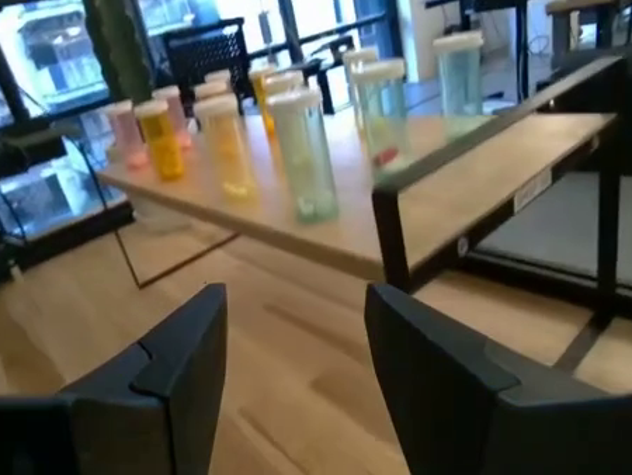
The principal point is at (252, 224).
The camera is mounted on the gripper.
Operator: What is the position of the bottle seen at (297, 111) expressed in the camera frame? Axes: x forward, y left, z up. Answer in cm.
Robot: 21.5, -1.7, 5.2
